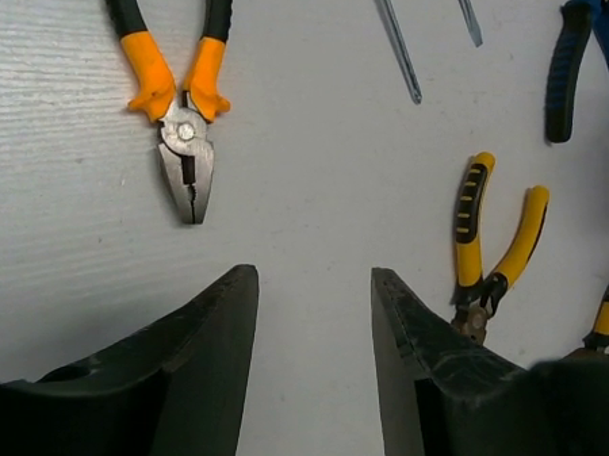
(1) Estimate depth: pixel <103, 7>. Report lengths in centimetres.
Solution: Roughly 22.7 cm.
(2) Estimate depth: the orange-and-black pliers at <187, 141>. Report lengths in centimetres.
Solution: Roughly 23.7 cm.
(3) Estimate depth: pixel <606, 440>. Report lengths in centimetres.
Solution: Roughly 3.1 cm.
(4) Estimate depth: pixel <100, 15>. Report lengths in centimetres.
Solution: Roughly 22.7 cm.
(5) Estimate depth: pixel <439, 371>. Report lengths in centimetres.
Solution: Roughly 7.6 cm.
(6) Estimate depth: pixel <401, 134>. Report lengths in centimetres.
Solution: Roughly 30.8 cm.
